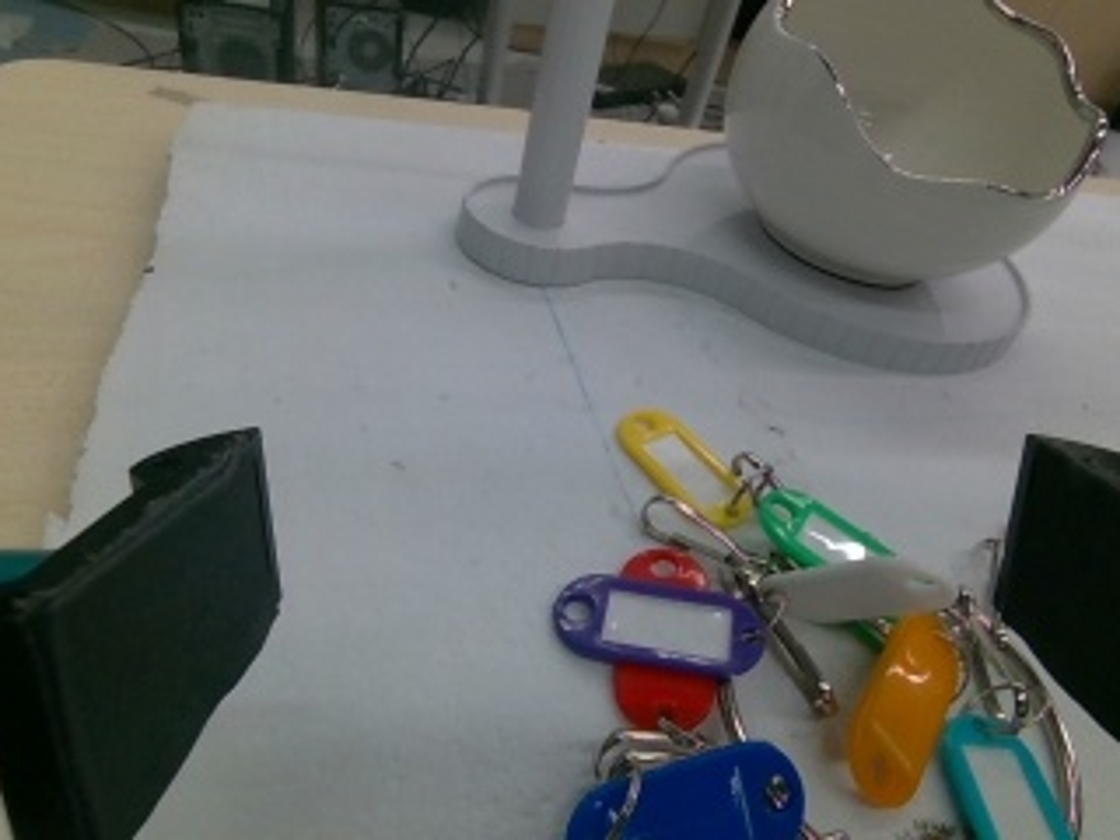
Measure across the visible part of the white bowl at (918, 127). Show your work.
Physical span ≈ 13.0 cm
Opposite edges: (729, 143), (1097, 143)
Span in pixels = 1097 - 729 = 368 px
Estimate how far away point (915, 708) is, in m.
0.164
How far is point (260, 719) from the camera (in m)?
0.145
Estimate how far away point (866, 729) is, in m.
0.158
